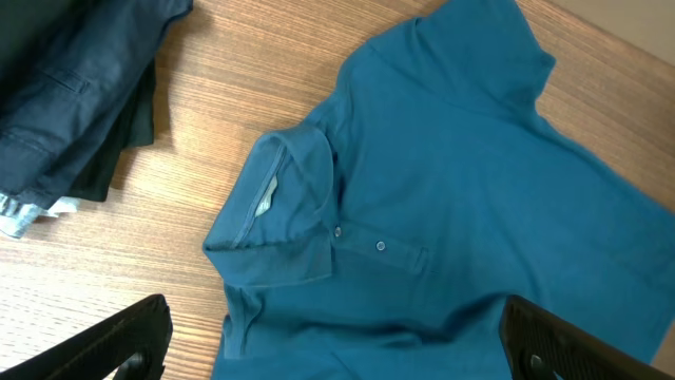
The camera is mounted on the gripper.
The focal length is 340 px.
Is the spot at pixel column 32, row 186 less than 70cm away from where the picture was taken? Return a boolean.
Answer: True
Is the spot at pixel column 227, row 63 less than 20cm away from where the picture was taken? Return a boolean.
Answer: False
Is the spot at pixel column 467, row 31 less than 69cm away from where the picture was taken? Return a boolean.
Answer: True
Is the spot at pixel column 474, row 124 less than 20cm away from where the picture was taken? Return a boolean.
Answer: False
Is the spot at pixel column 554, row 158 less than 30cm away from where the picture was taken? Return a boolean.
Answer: False
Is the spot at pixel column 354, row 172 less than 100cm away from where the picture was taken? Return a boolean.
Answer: True
